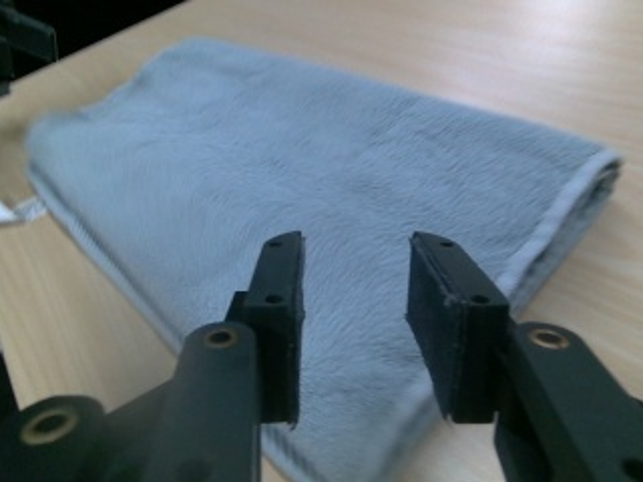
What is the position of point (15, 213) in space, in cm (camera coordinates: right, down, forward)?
(-22.4, -2.0, 31.5)

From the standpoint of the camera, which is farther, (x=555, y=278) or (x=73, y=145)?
(x=73, y=145)

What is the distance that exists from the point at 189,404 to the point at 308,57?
1.282 feet

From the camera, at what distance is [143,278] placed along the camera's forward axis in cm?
23.6

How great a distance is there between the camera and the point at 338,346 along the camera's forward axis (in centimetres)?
18.4

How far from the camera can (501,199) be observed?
0.212 meters

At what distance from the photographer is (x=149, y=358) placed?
8.12 inches

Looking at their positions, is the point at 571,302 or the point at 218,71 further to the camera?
the point at 218,71

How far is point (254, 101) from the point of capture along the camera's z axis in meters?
0.324

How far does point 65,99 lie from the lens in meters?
0.451

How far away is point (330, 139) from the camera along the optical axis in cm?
27.8

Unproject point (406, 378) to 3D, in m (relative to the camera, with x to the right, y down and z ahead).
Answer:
(0.033, 0.053, 0.168)

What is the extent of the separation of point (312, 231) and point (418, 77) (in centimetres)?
17.6

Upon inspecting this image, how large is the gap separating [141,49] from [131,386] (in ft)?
1.445

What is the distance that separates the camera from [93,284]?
250 millimetres

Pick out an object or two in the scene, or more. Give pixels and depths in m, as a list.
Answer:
- towel [316, 171]: 0.265 m

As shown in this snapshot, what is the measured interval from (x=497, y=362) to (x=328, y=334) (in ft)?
0.395
